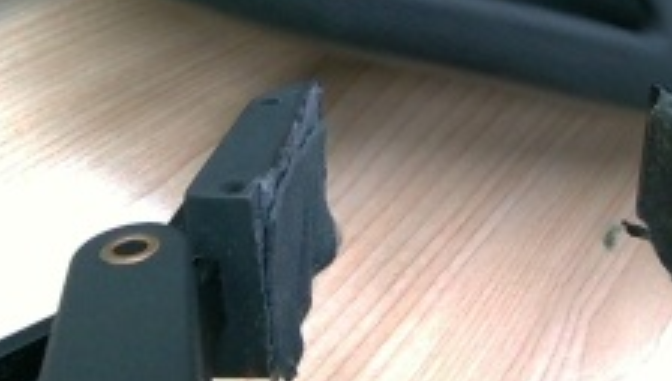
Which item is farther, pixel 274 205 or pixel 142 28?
pixel 142 28

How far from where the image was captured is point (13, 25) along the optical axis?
0.628 ft

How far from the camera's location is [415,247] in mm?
194

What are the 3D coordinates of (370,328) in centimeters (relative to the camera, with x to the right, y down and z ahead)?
(1.0, 3.7, 18.3)

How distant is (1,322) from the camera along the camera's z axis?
165 millimetres

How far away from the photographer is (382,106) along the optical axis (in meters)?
0.210

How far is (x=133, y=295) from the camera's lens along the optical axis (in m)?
0.067

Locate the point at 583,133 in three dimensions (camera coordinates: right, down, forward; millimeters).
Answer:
(89, -20, 225)

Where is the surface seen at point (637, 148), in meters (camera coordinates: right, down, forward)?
(0.111, -0.015, 0.228)

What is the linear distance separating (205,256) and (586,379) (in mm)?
153

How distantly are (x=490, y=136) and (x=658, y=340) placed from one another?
8.5 cm

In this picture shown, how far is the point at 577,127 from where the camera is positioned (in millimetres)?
225

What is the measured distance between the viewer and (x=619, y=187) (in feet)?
0.721

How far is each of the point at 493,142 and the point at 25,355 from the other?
0.168m

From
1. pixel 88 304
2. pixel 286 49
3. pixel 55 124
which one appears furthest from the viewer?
pixel 286 49

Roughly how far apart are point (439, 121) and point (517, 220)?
0.134ft

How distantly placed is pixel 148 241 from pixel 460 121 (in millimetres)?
155

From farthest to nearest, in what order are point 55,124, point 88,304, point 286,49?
point 286,49 > point 55,124 > point 88,304

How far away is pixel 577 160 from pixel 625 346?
0.063 metres

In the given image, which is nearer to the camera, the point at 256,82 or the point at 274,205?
the point at 274,205

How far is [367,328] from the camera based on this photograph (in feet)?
0.600

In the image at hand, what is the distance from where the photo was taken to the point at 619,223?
21.5 centimetres

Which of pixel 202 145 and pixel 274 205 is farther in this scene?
pixel 202 145
